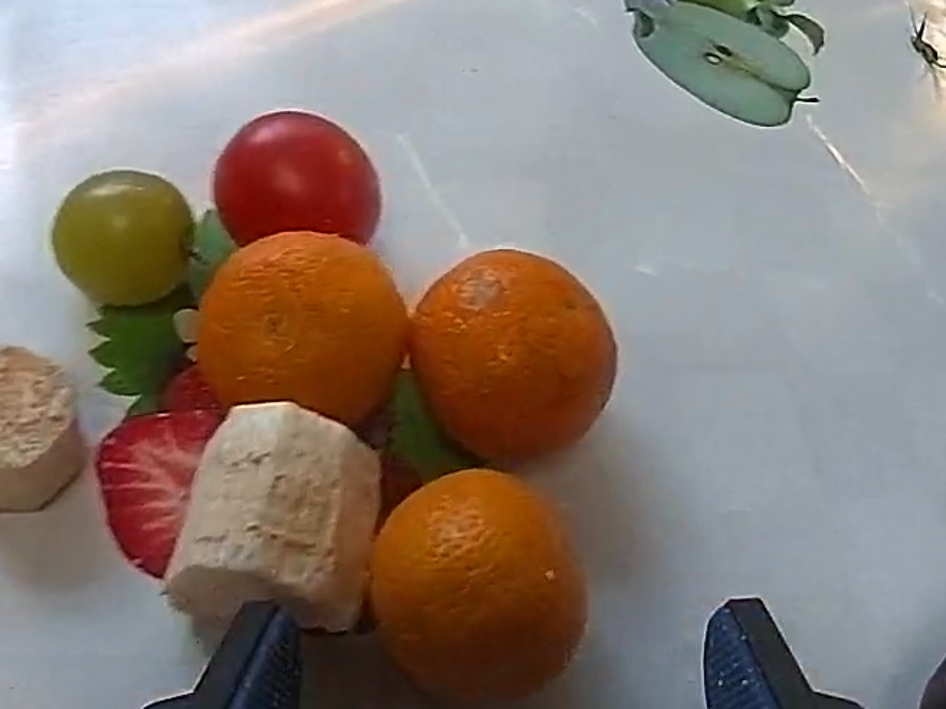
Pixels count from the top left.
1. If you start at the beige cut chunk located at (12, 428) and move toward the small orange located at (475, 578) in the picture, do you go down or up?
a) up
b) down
b
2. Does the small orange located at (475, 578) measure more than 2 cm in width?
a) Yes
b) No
a
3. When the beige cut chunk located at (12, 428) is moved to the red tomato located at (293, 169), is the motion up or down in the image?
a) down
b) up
b
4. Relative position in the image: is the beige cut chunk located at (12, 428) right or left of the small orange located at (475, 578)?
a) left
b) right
a
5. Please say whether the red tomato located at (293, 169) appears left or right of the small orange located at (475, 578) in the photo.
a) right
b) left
b
